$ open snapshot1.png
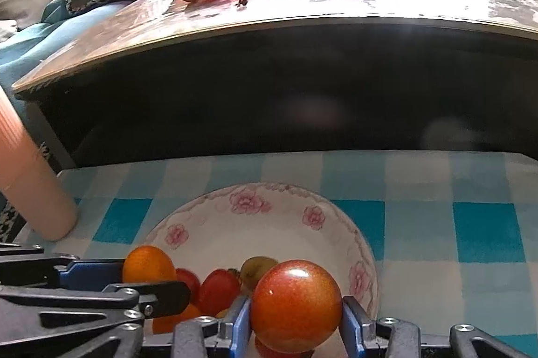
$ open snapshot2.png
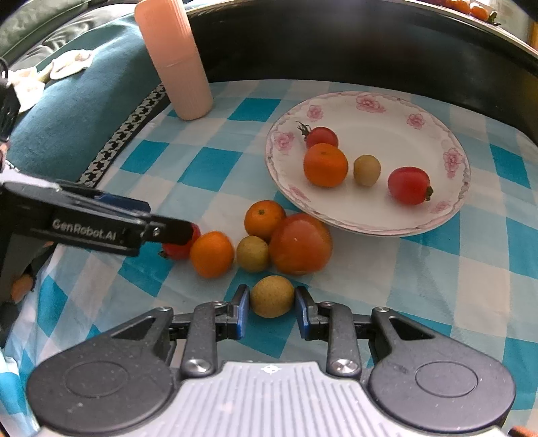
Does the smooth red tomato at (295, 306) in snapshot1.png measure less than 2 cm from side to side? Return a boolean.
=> False
